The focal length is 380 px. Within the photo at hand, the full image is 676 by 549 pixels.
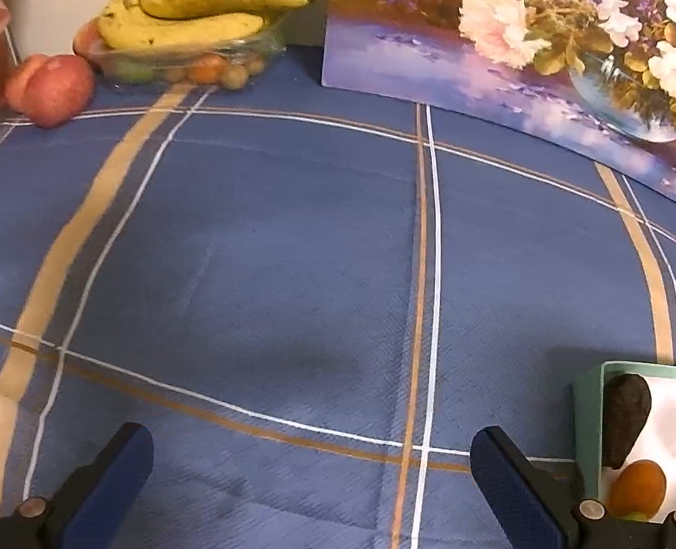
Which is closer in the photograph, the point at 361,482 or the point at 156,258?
the point at 361,482

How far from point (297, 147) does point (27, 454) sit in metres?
0.267

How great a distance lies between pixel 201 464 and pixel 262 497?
0.032m

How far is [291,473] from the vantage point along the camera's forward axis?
15.6cm

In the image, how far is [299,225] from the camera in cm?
23.1

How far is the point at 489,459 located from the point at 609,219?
29.1 centimetres

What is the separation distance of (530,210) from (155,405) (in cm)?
28.0

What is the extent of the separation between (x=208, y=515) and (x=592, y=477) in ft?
0.629

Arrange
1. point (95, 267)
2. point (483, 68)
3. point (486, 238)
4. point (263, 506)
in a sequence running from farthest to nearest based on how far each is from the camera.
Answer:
1. point (483, 68)
2. point (486, 238)
3. point (95, 267)
4. point (263, 506)

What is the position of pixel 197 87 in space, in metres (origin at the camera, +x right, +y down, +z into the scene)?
(-0.129, -0.182, 0.317)

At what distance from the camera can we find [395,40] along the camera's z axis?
0.948 feet

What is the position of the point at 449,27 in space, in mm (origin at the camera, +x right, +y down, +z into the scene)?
(100, -216, 273)

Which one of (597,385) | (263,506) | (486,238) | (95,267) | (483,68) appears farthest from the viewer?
(483,68)

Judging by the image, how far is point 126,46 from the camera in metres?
0.267

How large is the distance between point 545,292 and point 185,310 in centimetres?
21.9

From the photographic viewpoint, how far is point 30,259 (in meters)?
0.198

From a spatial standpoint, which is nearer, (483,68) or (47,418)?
(47,418)

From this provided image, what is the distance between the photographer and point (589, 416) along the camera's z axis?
166mm

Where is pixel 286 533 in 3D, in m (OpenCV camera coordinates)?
(-0.021, 0.114, 0.140)

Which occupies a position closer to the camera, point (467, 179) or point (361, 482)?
point (361, 482)

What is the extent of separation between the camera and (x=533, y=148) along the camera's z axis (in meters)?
0.316

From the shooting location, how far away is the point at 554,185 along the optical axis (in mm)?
287

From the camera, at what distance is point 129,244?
0.694 feet
